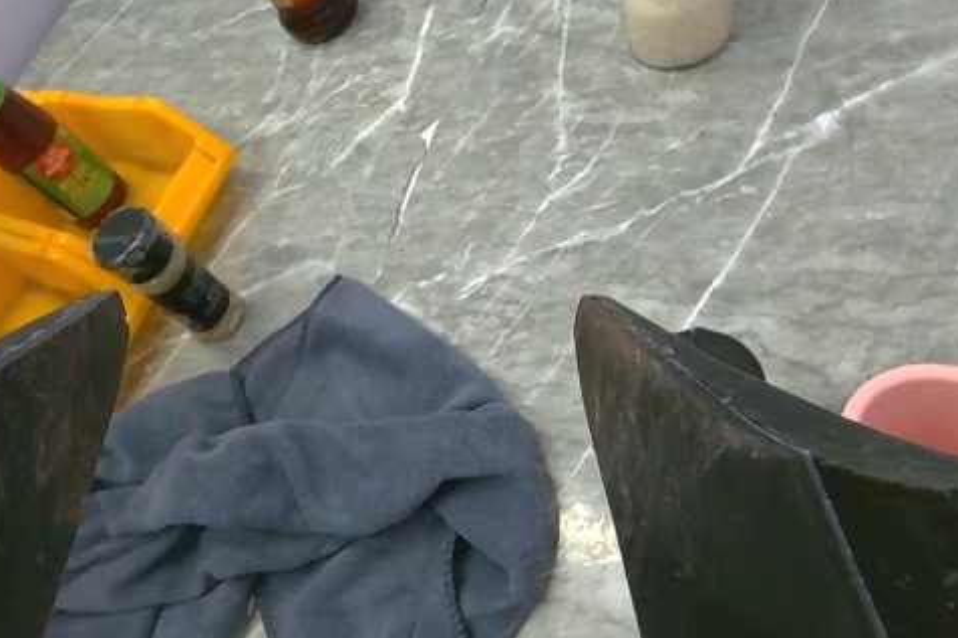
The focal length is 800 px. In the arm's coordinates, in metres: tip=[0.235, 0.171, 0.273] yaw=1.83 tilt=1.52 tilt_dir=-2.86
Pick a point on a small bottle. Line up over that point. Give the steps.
Small bottle: pixel (137, 248)
Spot straight below the gripper: (632, 585)
Error right in the picture ≈ -0.215 m
Error up in the picture ≈ 0.169 m
Picture right, in the arm's axes = (cos(yaw), sin(yaw)) = (cos(1.83), sin(1.83)) = (-0.256, 0.967)
Picture up, in the arm's axes = (-sin(yaw), cos(yaw)) = (-0.967, -0.256)
Move = error right × picture right + error up × picture up = -0.215 × (-0.256, 0.967) + 0.169 × (-0.967, -0.256) = (-0.108, -0.251) m
New position = tip + move = (0.235, 0.171) + (-0.108, -0.251) = (0.127, -0.080) m
Distance to move = √((-0.108)² + (-0.251)²) = 0.273 m
Lined up already (within 0.02 m)? 0.273 ≥ 0.02, so no
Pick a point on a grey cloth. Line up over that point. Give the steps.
Grey cloth: pixel (347, 480)
Spot straight below the gripper: (632, 585)
Error right in the picture ≈ -0.124 m
Error up in the picture ≈ 0.052 m
Picture right, in the arm's axes = (cos(yaw), sin(yaw)) = (cos(1.83), sin(1.83)) = (-0.256, 0.967)
Picture up, in the arm's axes = (-sin(yaw), cos(yaw)) = (-0.967, -0.256)
Move = error right × picture right + error up × picture up = -0.124 × (-0.256, 0.967) + 0.052 × (-0.967, -0.256) = (-0.019, -0.133) m
New position = tip + move = (0.235, 0.171) + (-0.019, -0.133) = (0.216, 0.038) m
Distance to move = √((-0.019)² + (-0.133)²) = 0.134 m
Lined up already (within 0.02 m)? 0.134 ≥ 0.02, so no
